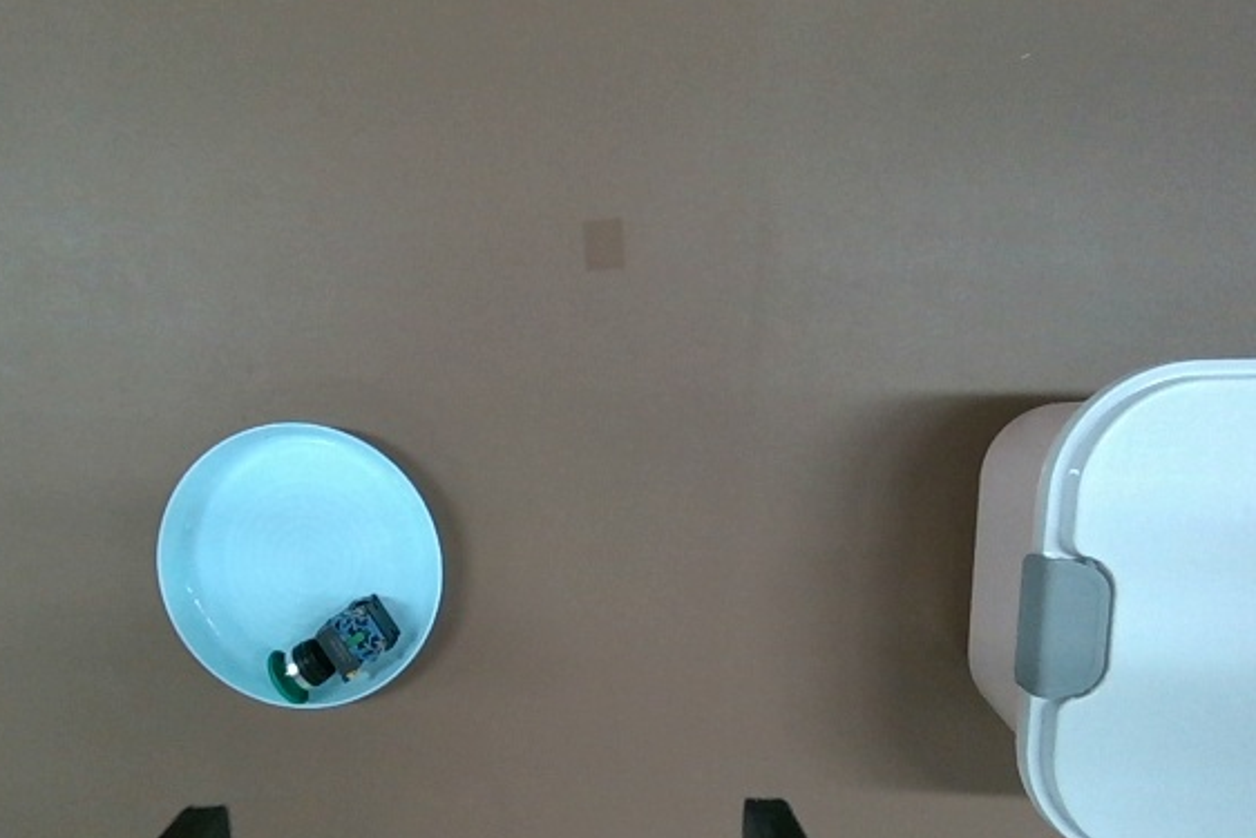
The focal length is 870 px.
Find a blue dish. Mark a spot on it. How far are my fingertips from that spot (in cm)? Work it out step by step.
Where the fingertips would meet: at (493, 817), depth ≈ 16.4 cm
Blue dish: at (273, 526), depth ≈ 56.3 cm
Ahead = object depth − fingertip depth = 56.3 − 16.4 = 39.9 cm
Right of the fingertips ≈ -16.8 cm
Down from the fingertips ≈ -3.9 cm
Distance = √(ahead² + right² + down²) = √(39.9² + (-16.8)² + (-3.9)²) = 43.5 cm
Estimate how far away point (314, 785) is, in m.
0.589
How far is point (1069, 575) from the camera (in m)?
0.380
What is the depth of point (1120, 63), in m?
0.494
